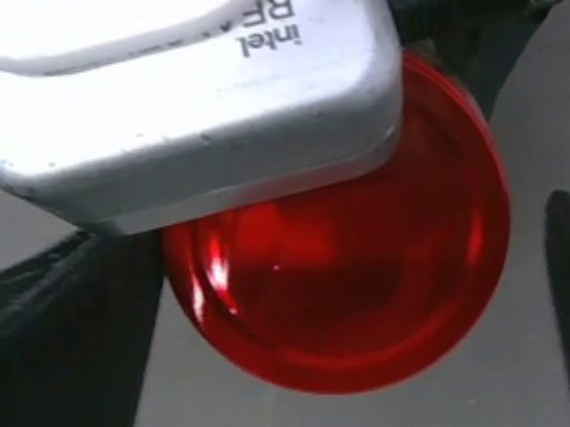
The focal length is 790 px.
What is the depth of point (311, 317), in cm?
14.2
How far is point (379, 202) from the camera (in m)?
0.142
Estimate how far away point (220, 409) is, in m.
0.269
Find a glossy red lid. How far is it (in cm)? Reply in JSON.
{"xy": [343, 287], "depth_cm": 14.2}
